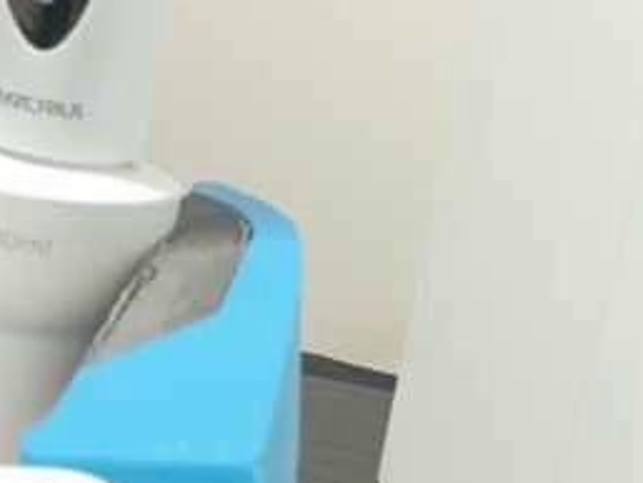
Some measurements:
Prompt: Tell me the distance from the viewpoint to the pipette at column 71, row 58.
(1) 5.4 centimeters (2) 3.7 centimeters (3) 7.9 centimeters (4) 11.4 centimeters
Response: 4

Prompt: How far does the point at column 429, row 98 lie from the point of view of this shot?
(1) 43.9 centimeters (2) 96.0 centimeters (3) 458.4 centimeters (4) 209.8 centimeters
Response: 2

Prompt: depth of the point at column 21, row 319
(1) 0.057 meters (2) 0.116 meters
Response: 2

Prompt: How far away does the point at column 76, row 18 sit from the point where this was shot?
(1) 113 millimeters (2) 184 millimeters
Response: 1

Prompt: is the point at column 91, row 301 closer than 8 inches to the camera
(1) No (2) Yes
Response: 2

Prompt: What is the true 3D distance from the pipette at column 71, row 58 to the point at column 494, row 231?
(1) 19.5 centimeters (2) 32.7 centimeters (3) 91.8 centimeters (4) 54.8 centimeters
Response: 2

